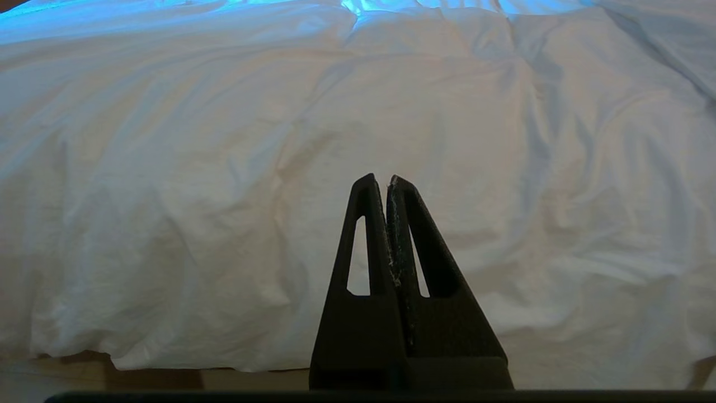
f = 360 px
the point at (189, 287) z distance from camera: 44.1 cm.
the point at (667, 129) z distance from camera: 43.6 cm.
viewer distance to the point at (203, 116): 46.7 cm.
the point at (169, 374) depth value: 56.6 cm.
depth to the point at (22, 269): 46.2 cm.
